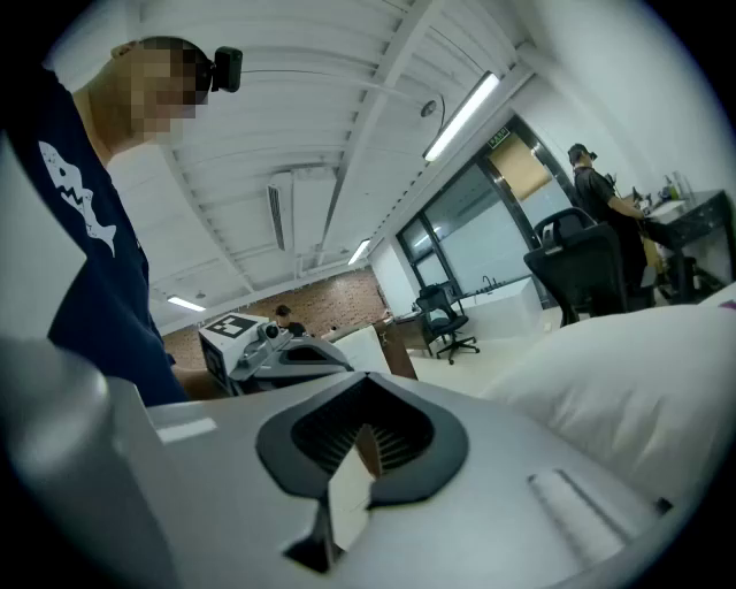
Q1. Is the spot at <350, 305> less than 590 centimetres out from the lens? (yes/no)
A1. yes

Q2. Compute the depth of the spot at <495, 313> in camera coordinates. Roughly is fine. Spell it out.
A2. two hundred one centimetres

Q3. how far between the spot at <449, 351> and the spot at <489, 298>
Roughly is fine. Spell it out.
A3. one hundred one centimetres

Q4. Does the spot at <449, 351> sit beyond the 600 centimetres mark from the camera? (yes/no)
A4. no

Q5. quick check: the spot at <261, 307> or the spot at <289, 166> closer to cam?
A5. the spot at <289, 166>

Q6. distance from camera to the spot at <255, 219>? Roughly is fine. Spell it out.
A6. two hundred seven centimetres

